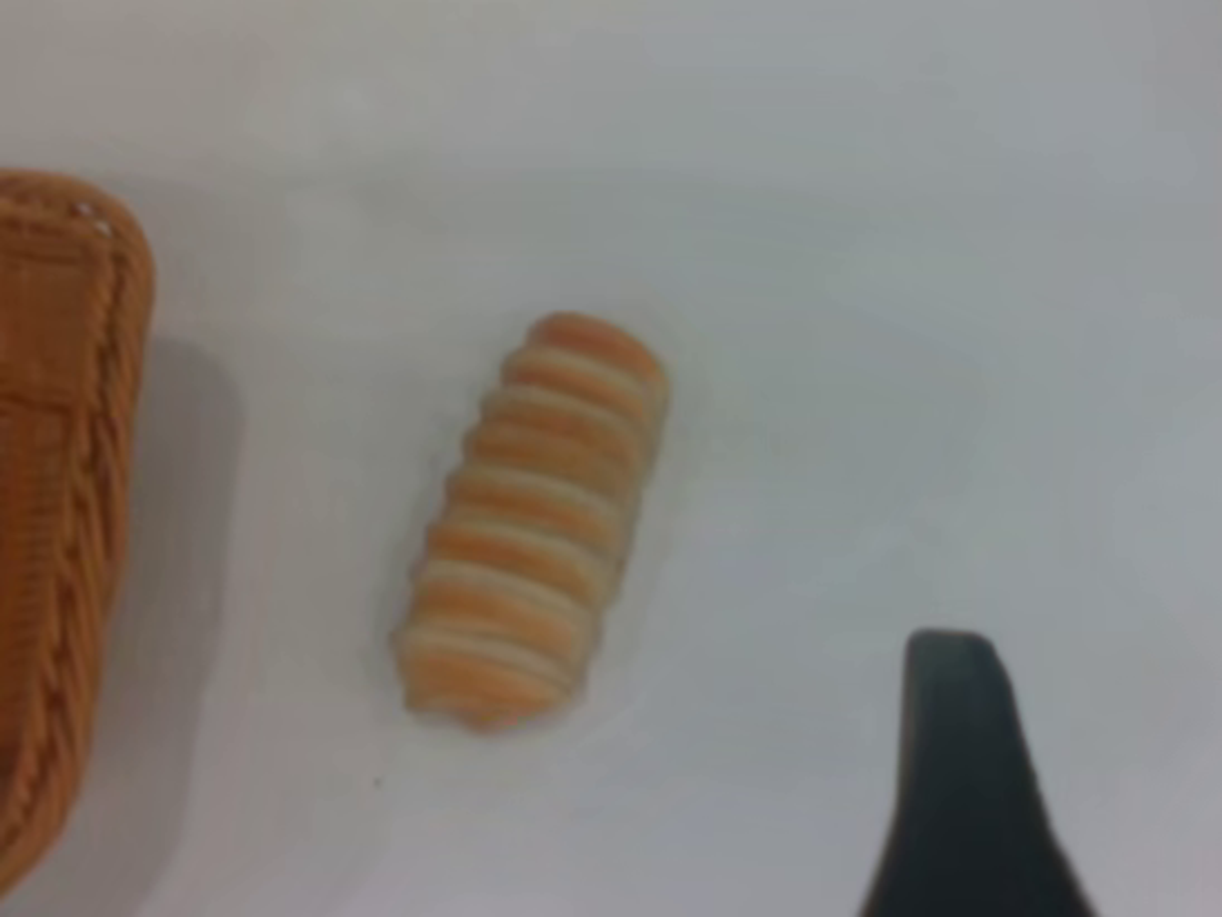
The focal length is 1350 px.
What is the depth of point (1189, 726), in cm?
46.5
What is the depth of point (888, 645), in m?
0.467
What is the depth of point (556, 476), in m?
0.436
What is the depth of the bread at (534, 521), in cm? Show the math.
Physical size ≈ 14.1 cm
Edges: (468, 722), (601, 322)
Apparent size = √((601 − 468)² + (722 − 322)²) = 422 px
Distance = focal length × physical size ÷ apparent size = 1350 × 14.1 ÷ 422 = 45.1 cm
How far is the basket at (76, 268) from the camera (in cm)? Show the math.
Physical size ≈ 18.4 cm
Edges: (76, 181), (76, 790)
Apparent size = 790 − 181 = 609 px
Distance = focal length × physical size ÷ apparent size = 1350 × 18.4 ÷ 609 = 40.8 cm
